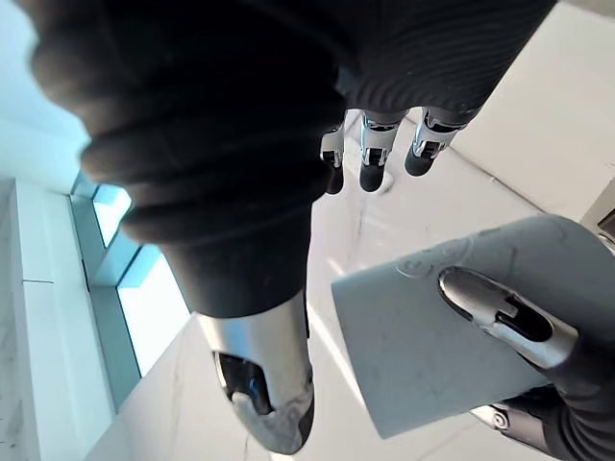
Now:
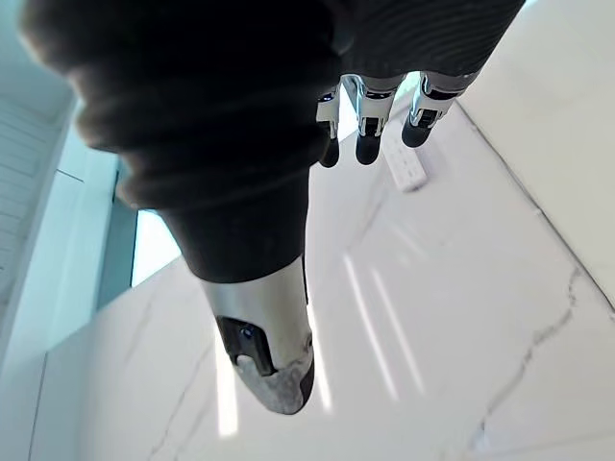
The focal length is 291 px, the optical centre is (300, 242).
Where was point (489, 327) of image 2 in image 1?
hidden
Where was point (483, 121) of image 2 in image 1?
hidden
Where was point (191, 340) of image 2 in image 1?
hidden
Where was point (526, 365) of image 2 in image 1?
hidden
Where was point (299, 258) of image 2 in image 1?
on the gripper
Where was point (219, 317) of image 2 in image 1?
on the gripper
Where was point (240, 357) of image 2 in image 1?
on the gripper
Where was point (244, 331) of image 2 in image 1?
on the gripper
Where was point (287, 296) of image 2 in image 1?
on the gripper
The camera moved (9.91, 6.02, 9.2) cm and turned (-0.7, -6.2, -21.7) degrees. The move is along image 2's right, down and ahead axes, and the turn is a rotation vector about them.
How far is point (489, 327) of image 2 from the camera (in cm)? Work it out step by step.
Match in image 1: hidden, so can't triangulate
Estimated depth ≈ 54.2 cm
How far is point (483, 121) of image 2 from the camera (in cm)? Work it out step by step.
Match in image 1: hidden, so can't triangulate
Estimated depth ≈ 65.4 cm
